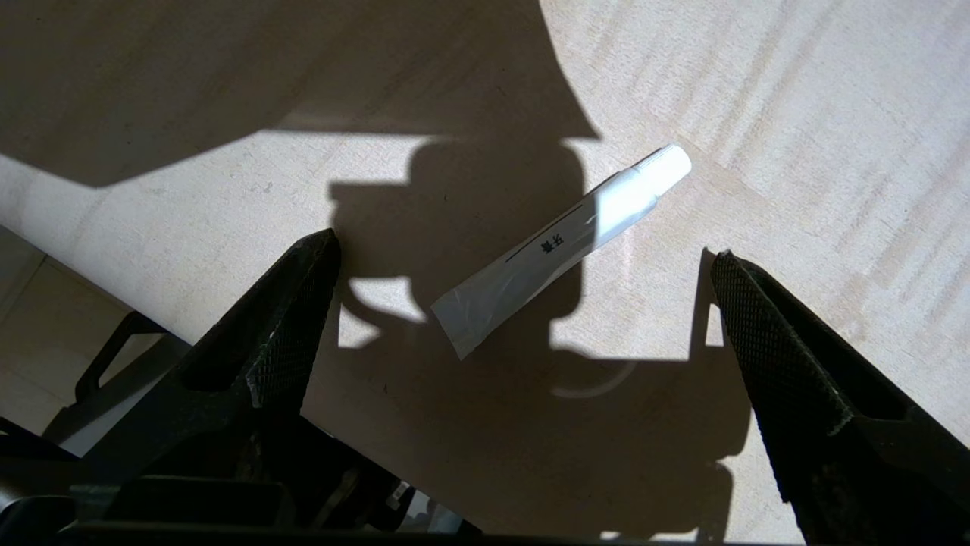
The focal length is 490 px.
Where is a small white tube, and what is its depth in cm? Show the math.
Pixel: (561, 247)
Opposite edges: (445, 333), (680, 148)
Size in the image = √((680 - 445)² + (333 - 148)²) = 299 px
Physical size ≈ 7.4 cm
Distance from the camera = focal length × physical size / size in the image = 490 × 7.4 / 299 = 12.1 cm
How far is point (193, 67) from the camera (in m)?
0.121
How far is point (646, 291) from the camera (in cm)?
13.2
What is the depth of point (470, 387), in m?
0.134
